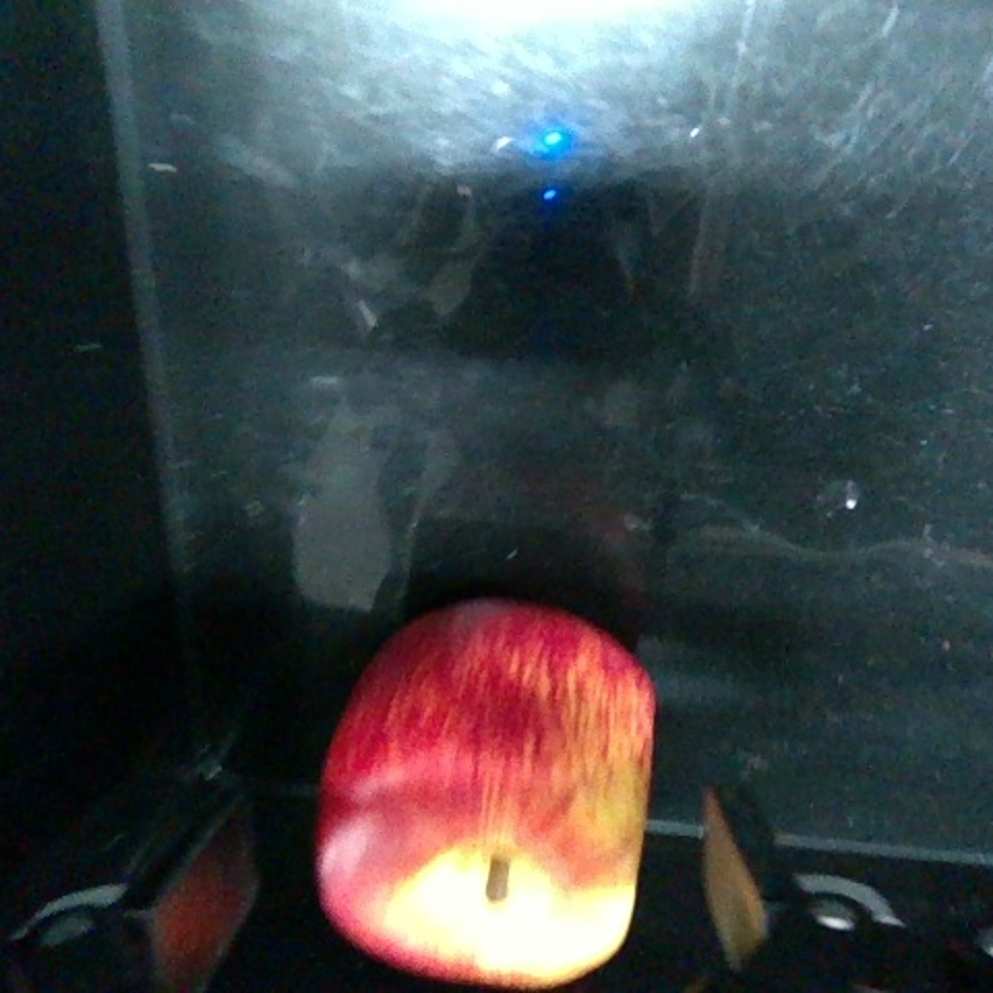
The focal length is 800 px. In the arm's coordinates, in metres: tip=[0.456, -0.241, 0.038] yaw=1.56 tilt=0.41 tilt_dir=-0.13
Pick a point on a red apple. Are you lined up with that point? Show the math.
Red apple: pixel (487, 816)
Where the gripper would land: (483, 808)
Offset right in the picture ≈ 0.003 m
Offset up in the picture ≈ 0.014 m
Picture right, in the arm's axes = (cos(yaw), sin(yaw)) = (cos(1.56), sin(1.56)) = (0.011, 1.000)
Picture up, in the arm's axes = (-sin(yaw), cos(yaw)) = (-1.000, 0.011)
Move = offset right × picture right + offset up × picture up = 0.003 × (0.011, 1.000) + 0.014 × (-1.000, 0.011) = (-0.014, 0.003) m
Goal = tip + move = (0.456, -0.241) + (-0.014, 0.003) = (0.442, -0.238) m
Length of the move = √((-0.014)² + 0.003²) = 0.014 m
Lined up (within 0.02 m)? 0.014 < 0.02, so yes
